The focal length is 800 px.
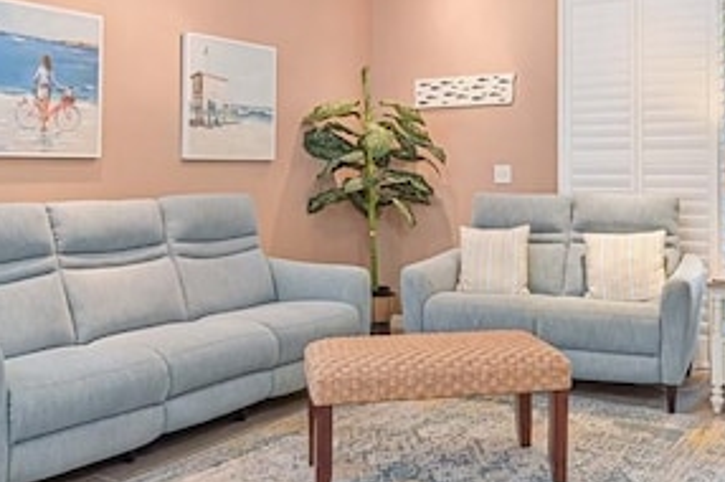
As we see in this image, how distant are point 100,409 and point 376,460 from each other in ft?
3.60

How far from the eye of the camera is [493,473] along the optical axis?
320 centimetres

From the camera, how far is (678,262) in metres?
4.55

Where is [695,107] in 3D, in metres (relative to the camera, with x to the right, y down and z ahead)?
(2.03, -0.81, 4.65)

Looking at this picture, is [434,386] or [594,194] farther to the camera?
[594,194]

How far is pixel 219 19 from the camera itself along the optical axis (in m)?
4.88

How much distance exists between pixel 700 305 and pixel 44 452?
10.7 feet

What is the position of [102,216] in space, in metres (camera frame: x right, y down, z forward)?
(-1.23, -0.12, 3.96)

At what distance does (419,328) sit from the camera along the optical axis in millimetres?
4537

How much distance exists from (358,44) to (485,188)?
148 centimetres

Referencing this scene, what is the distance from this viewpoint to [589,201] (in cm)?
475

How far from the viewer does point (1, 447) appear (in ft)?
9.25

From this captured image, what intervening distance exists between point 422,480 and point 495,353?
572mm

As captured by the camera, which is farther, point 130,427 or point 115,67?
point 115,67

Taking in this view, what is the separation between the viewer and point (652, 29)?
188 inches

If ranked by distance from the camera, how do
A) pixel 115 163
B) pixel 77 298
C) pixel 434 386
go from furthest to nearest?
pixel 115 163, pixel 77 298, pixel 434 386

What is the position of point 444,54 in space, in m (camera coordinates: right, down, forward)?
(0.61, -1.37, 5.75)

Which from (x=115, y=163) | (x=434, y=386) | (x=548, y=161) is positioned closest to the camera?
(x=434, y=386)

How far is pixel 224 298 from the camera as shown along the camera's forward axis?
433 cm

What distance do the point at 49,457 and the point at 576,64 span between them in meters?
3.79

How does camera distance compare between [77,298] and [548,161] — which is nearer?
[77,298]

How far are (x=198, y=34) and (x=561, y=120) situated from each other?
2.36 meters

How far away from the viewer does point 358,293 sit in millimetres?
4408
